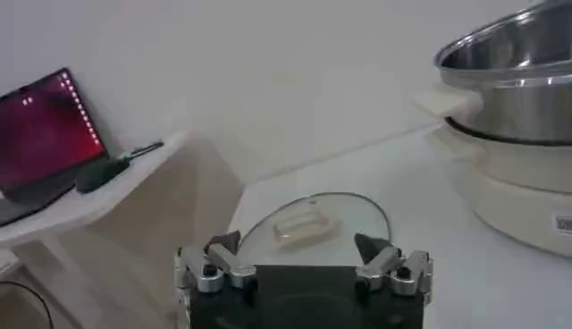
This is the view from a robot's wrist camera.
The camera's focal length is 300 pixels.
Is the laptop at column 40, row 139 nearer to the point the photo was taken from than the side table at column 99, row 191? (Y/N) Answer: N
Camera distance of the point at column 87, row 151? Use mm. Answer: The depth is 811 mm.
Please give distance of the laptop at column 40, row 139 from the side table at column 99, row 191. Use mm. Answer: ~472 mm
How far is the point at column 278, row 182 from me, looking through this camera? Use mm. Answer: 774 mm, roughly.
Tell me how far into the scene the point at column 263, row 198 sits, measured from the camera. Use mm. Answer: The depth is 731 mm.
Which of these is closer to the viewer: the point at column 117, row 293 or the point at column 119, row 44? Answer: Should be the point at column 119, row 44.
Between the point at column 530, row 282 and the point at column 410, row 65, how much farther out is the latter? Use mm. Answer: The point at column 410, row 65 sits 346 mm further back.
